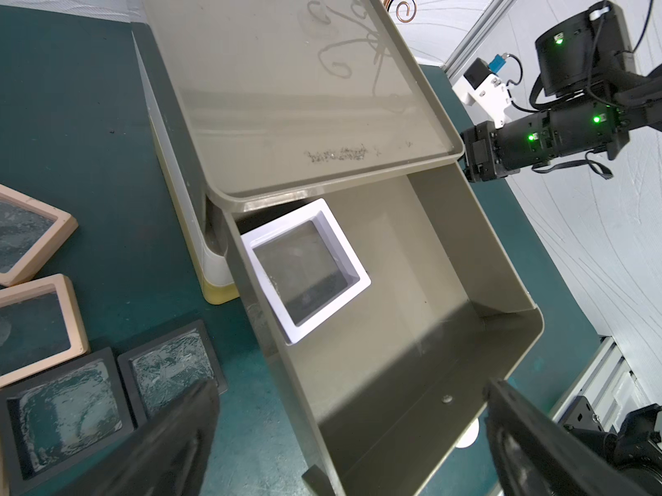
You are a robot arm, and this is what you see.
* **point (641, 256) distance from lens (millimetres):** 498
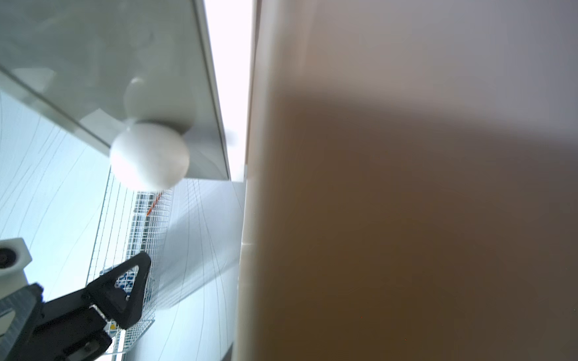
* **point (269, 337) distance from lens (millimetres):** 75
